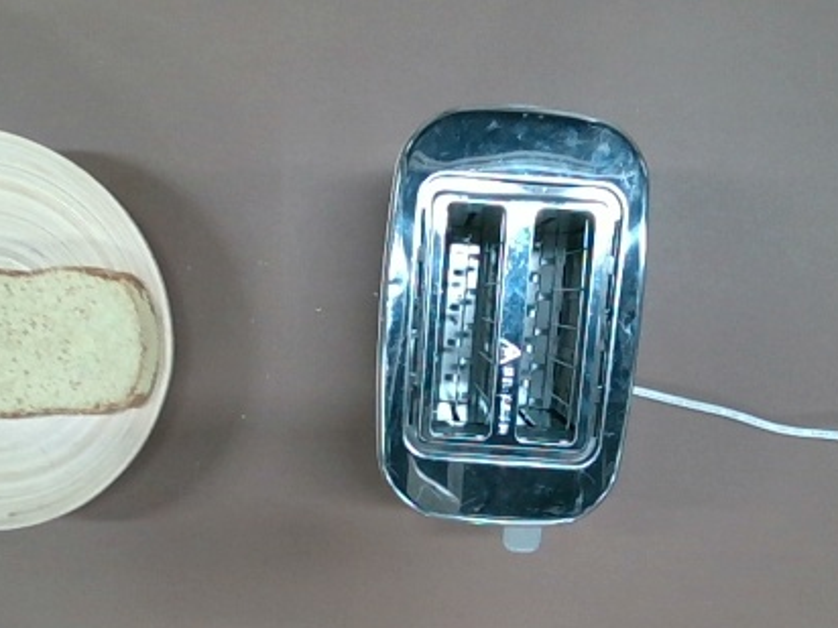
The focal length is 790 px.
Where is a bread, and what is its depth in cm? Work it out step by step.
Location: (66, 334)
Edge pixels: (66, 267), (66, 413)
Span in pixels = 413 - 267 = 146 px
Real span ≈ 11.7 cm
Distance = focal length * real span / span in pixels = 790 * 11.7 / 146 = 63.3 cm
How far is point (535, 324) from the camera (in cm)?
55.8
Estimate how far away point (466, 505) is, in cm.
48.5
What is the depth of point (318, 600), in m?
0.685
